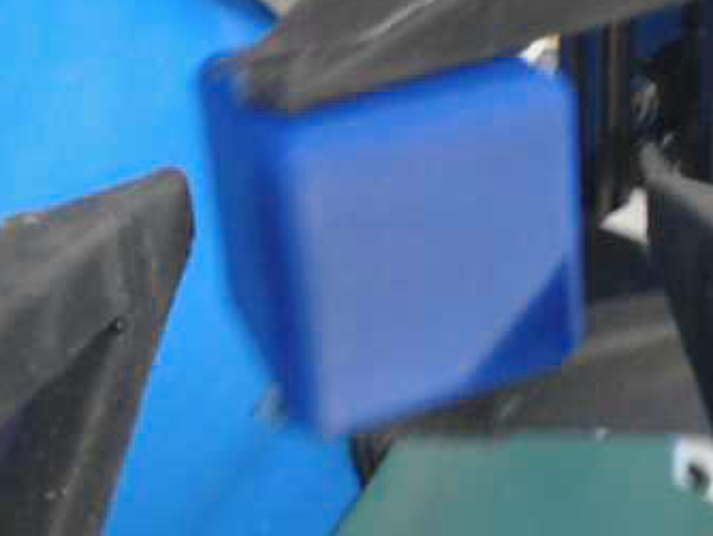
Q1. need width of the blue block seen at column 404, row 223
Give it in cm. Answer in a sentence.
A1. The estimated width of the blue block seen at column 404, row 223 is 4.5cm.

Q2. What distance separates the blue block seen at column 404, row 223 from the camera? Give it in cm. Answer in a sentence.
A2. The distance from the camera to the blue block seen at column 404, row 223 is 16.5cm.

